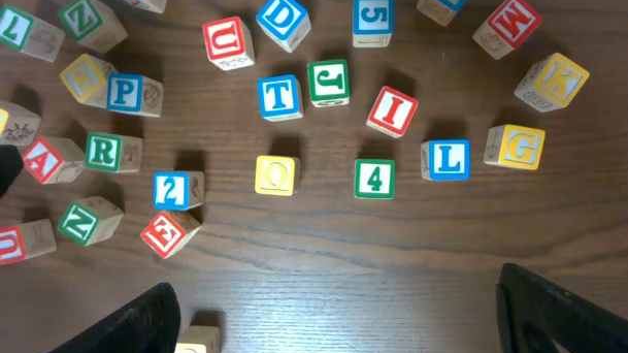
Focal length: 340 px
Q: What lateral offset do the fingertips have to make up to be aligned with the cube seen at x=514, y=145?
(A) 5.5 in right
(B) 5.5 in left
A: A
Q: Does the pale block seen at x=19, y=120 appear on the right-hand side relative to the gripper?
(A) No
(B) Yes
A: A
Q: Quick one: fingertip distance to the yellow block seen at x=275, y=180?
(A) 3.5 in
(B) 9.9 in
(C) 5.0 in
(D) 7.0 in
A: D
